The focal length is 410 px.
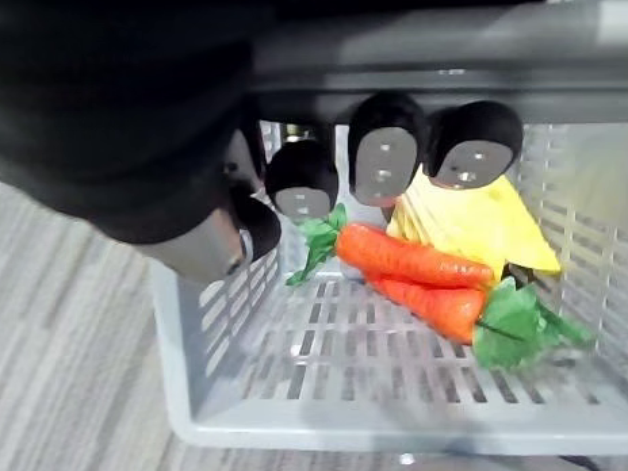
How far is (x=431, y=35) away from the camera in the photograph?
7.0cm

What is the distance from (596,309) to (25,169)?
0.950ft

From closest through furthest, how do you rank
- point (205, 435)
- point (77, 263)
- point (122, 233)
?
point (122, 233), point (205, 435), point (77, 263)

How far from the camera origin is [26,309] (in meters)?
0.79

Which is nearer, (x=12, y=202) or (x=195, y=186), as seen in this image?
(x=195, y=186)

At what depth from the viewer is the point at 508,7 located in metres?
0.07

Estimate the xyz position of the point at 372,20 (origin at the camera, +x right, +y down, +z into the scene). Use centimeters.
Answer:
(1.0, -3.8, 7.1)

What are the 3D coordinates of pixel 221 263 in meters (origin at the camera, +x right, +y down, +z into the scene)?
(-0.021, 0.006, 0.094)

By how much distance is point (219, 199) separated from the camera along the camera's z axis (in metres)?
0.08

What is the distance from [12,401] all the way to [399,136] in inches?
35.75

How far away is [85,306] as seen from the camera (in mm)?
766

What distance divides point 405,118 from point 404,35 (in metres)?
0.01

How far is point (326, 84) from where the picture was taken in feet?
0.26

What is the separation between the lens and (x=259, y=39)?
0.224ft

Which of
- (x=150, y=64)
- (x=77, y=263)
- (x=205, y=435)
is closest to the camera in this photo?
(x=150, y=64)

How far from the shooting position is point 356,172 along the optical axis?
87 millimetres

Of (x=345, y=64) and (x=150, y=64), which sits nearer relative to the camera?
(x=150, y=64)

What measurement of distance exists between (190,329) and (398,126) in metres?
0.19

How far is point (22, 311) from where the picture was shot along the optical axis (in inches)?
31.18

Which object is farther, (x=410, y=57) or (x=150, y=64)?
(x=410, y=57)

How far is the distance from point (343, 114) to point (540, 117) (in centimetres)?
4.1

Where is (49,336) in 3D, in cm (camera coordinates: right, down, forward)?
(-49.5, 18.8, 76.0)

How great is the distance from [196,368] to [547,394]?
0.20 metres
